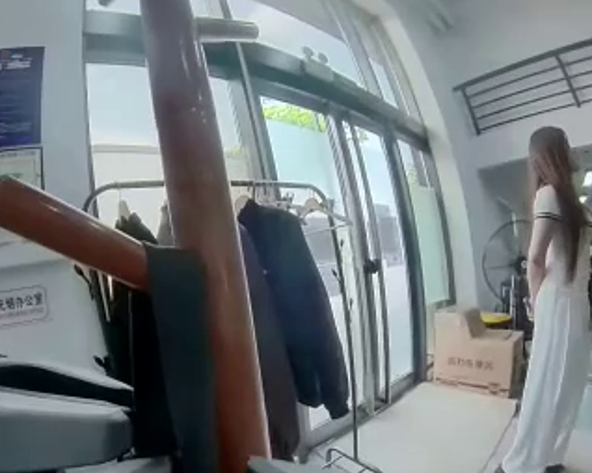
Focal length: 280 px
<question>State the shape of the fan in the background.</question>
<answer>The fan is round.</answer>
<question>the depth at the spot at (354,310)?</question>
<answer>201 cm</answer>
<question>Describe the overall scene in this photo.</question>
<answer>This is a bright indoor space with tall glass doors and a metal clothes rack holding dark garments. A wooden stand fills much of the foreground on the left. On the right, a person with long hair stands near a cardboard box and a large fan.</answer>
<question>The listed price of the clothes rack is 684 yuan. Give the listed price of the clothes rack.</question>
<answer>684 yuan</answer>
<question>So how far away from us is the spot at (4,133) in this picture?</question>
<answer>61 cm</answer>
<question>Who is nearer to the camera, the pole at (190,189) or the point at (175,354)?</question>
<answer>the point at (175,354)</answer>
